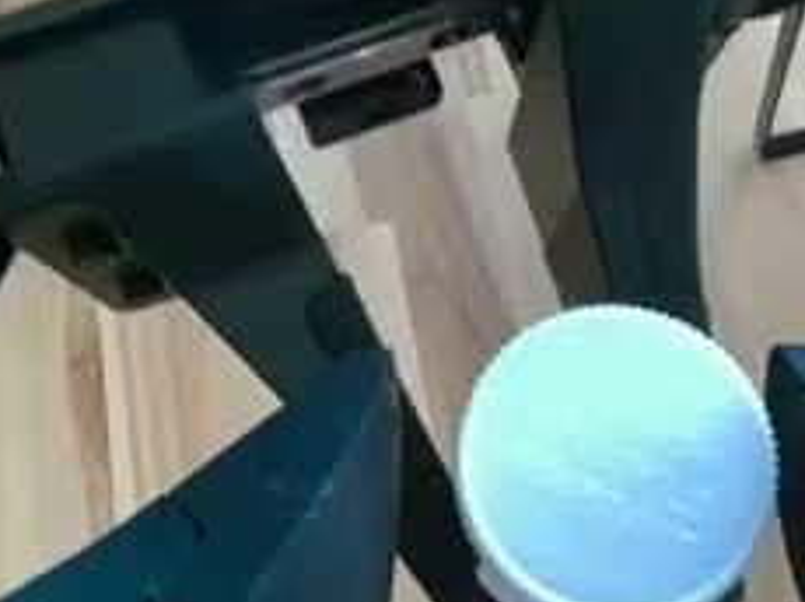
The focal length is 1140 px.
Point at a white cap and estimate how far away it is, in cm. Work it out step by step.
Position in the image: (621, 456)
Edges: (460, 503), (771, 434)
Size in the image = √((771 - 460)² + (503 - 434)²) = 319 px
Real size ≈ 2.7 cm
Depth = focal length · real size / size in the image = 1140 · 2.7 / 319 = 9.6 cm
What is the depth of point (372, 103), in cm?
15.3
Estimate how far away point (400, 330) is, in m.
0.47
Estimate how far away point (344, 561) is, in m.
0.08
